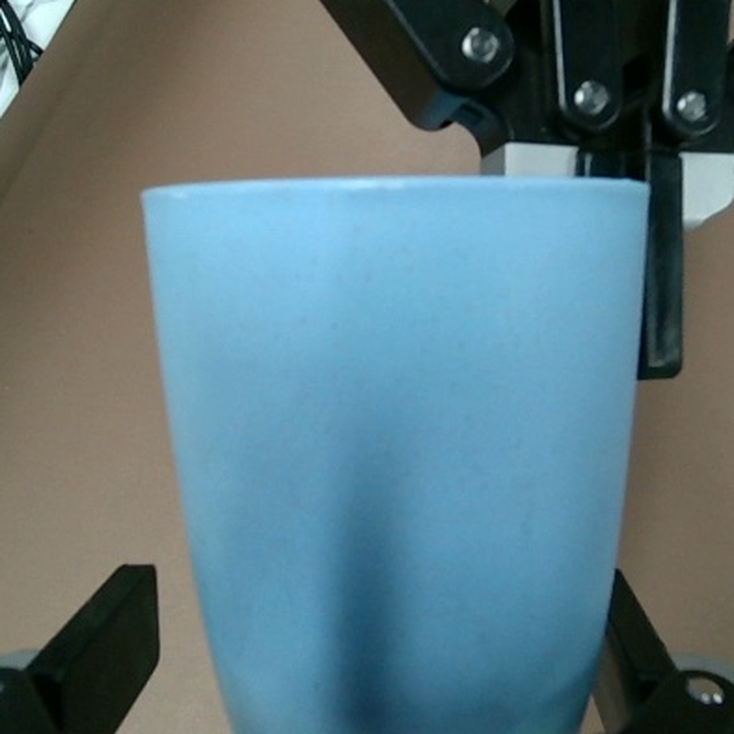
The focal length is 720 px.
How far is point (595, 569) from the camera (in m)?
0.101
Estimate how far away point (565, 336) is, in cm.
8.3
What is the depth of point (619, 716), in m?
0.119
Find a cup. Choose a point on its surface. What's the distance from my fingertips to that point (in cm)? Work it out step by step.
Where the fingertips would meet: at (374, 580), depth ≈ 16.4 cm
Cup: at (399, 356), depth ≈ 7.8 cm
Ahead = object depth − fingertip depth = 7.8 − 16.4 = -8.6 cm
Right of the fingertips ≈ 0.8 cm
Down from the fingertips ≈ -5.7 cm
Straight-line distance = √(ahead² + right² + down²) = √((-8.6)² + 0.8² + (-5.7)²) = 10.3 cm
